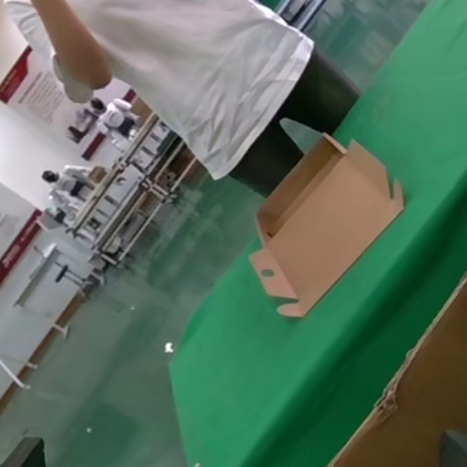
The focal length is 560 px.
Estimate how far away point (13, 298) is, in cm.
853.7
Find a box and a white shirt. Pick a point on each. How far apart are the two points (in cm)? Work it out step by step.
Box: at (335, 202), depth ~ 102.5 cm
White shirt: at (208, 56), depth ~ 124.0 cm
Gap across the image ~ 40.4 cm
Depth gap = 124.0 - 102.5 = 21.5 cm
Total distance = sqrt(gap across the image**2 + depth gap**2) = sqrt(40.4**2 + 21.5**2) = 45.8 cm
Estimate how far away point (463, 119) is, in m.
0.876
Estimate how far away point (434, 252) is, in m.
0.792
